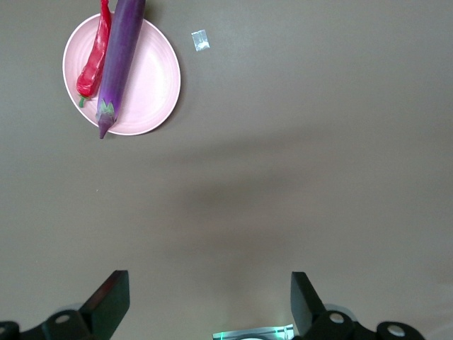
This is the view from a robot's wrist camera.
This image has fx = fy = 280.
Fingertips: closer than 40in to the thin red chili pepper? Reply YES or NO. YES
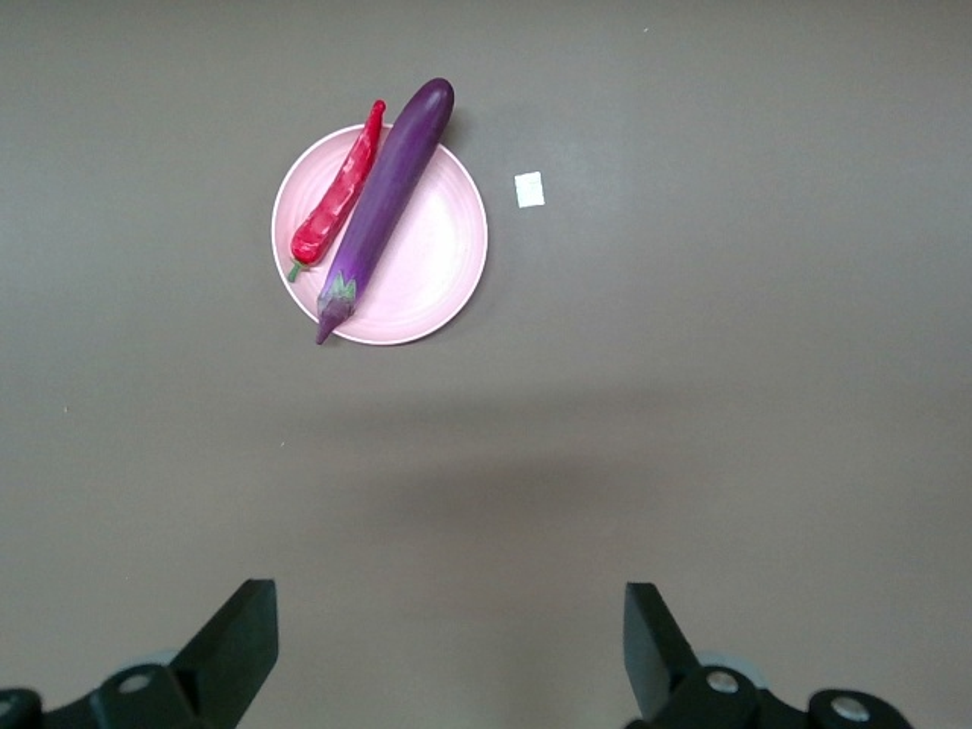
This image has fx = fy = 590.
Fingertips: closer than 8.7in to the thin red chili pepper? Reply YES or NO. NO
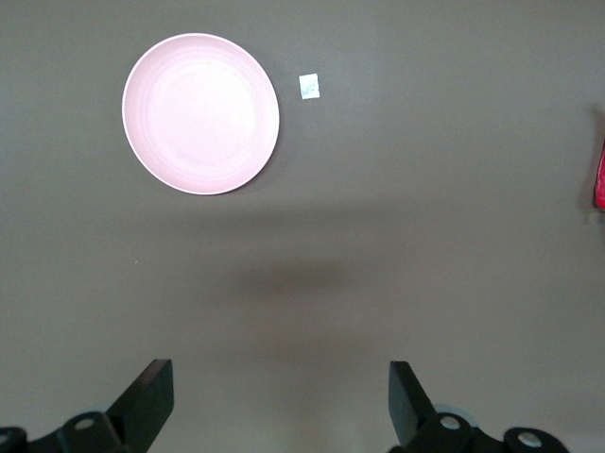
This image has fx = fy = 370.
Fingertips: closer than 31in to the small white tag? Reply YES or NO. YES
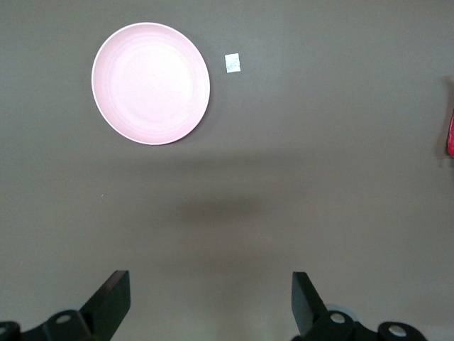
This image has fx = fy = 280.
Fingertips: closer than 10in to the pink plate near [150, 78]? Reply YES or NO. NO
